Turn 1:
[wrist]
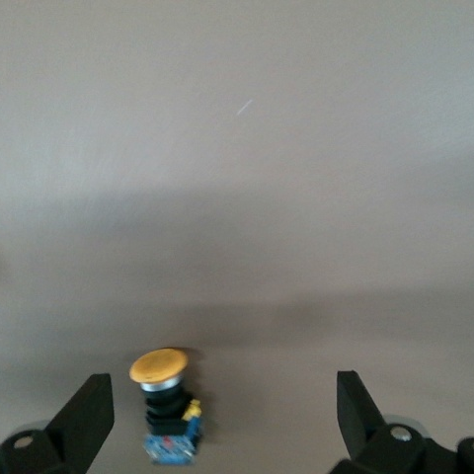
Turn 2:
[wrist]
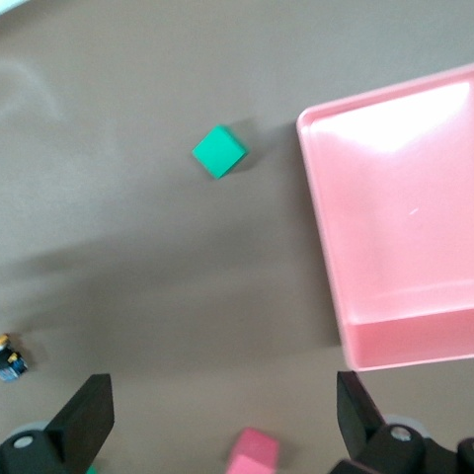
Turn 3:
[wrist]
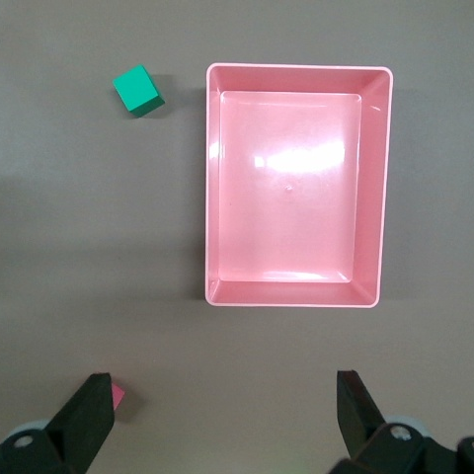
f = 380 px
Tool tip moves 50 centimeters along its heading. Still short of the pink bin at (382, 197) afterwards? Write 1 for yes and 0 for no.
0

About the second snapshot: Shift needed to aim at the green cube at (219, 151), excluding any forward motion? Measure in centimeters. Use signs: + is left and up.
2.4, 13.1

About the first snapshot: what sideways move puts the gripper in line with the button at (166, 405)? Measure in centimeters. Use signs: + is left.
4.7

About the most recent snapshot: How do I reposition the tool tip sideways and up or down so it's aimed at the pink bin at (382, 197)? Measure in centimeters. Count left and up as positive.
-19.7, 7.4

